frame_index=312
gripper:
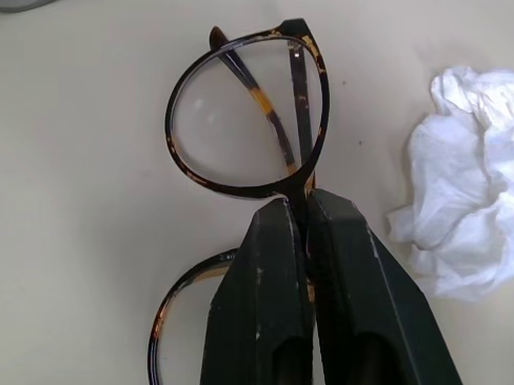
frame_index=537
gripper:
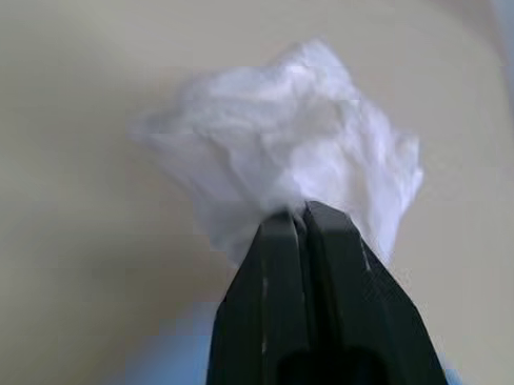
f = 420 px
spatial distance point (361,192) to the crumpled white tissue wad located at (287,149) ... 32 mm
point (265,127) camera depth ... 108 mm
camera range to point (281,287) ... 65 mm
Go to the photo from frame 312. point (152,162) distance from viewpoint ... 119 mm
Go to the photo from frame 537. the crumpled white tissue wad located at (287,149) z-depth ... 104 mm
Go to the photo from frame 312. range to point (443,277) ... 135 mm
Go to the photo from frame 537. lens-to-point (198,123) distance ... 107 mm
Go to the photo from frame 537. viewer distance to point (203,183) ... 106 mm
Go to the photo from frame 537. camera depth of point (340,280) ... 66 mm
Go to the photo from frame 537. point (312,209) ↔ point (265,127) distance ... 32 mm
